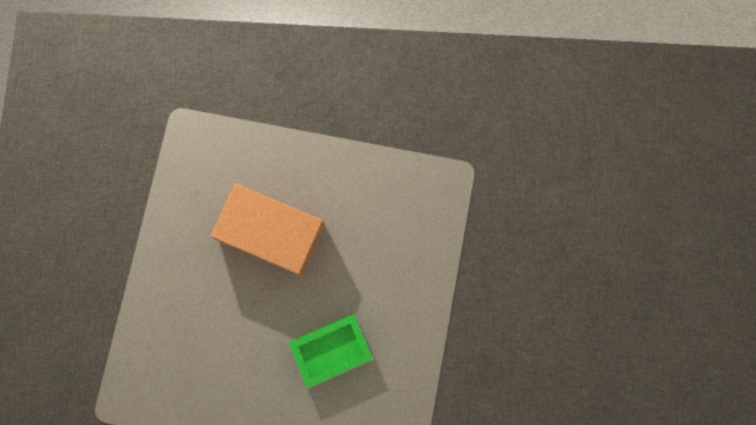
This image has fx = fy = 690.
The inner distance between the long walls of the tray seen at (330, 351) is 3.8 cm.
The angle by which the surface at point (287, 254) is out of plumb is 90°.
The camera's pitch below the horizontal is 80°.
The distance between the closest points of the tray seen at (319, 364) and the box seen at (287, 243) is 6.2 cm.
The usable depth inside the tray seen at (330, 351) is 0.8 cm.
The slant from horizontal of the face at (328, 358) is 0°.
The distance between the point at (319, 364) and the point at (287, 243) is 14.0 cm.
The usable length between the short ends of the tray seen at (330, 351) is 6.3 cm.
